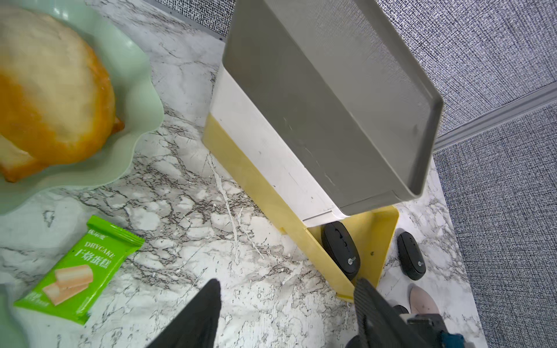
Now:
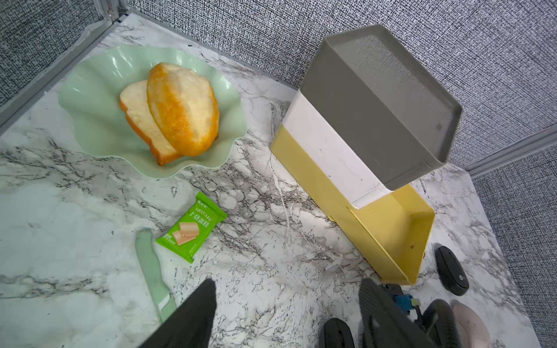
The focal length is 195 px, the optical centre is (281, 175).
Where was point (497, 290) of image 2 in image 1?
[447, 264]
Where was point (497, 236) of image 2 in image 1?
[450, 209]
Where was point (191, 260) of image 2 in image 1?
[82, 320]
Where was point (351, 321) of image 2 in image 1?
[311, 336]
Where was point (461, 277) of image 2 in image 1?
[420, 263]
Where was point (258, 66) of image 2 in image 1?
[193, 16]
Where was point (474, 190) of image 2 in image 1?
[434, 167]
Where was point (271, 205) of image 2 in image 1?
[212, 216]
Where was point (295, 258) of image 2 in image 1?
[245, 278]
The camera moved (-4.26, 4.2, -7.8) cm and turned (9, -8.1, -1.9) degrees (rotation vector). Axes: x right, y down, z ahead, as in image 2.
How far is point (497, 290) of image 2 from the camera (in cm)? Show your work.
In image 1: (447, 264)
Lens distortion: small, but non-square pixels can throw off triangulation
Depth ~ 49.7 cm
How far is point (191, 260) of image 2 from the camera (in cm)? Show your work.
In image 1: (82, 320)
Lens distortion: small, but non-square pixels can throw off triangulation
Depth ~ 25.9 cm
